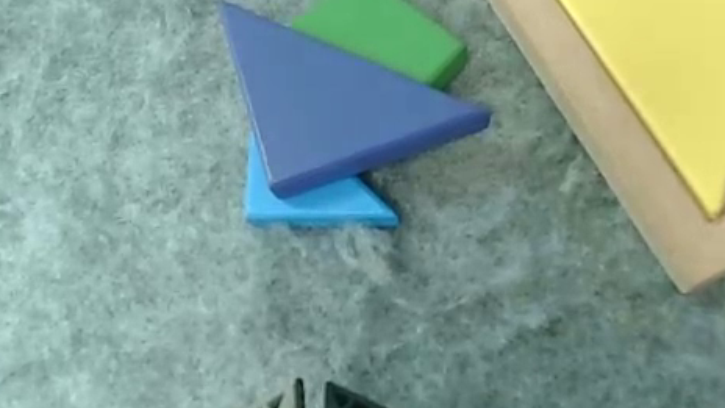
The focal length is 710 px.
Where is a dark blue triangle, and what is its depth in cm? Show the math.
Position in the image: (335, 110)
Opposite edges: (302, 193), (357, 58)
Span in the image = √((357 − 302)² + (193 − 58)²) = 146 px
True span ≈ 2.9 cm
Distance from the camera = focal length × true span ÷ span in the image = 710 × 2.9 ÷ 146 = 14.1 cm
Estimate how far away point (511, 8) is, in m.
0.154
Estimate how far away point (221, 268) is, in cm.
16.2
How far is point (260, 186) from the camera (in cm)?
15.0
